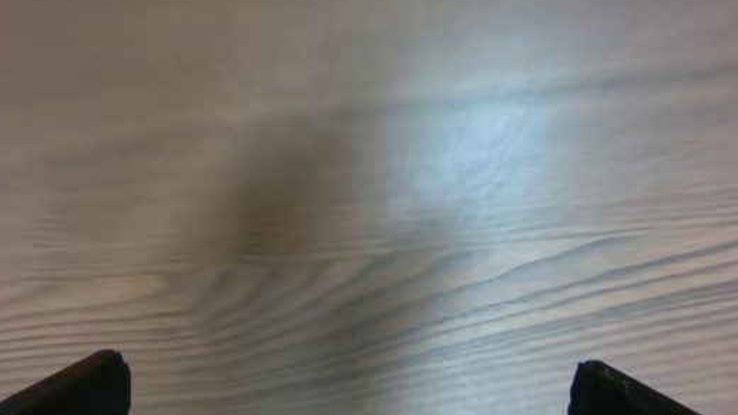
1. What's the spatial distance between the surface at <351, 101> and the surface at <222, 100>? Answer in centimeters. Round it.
8 centimeters
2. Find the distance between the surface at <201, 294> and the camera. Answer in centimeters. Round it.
28 centimeters
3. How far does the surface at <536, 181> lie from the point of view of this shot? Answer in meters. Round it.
0.27 meters
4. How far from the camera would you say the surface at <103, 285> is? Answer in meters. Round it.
0.29 meters
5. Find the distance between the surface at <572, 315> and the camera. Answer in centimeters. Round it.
27 centimeters
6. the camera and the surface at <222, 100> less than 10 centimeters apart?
No
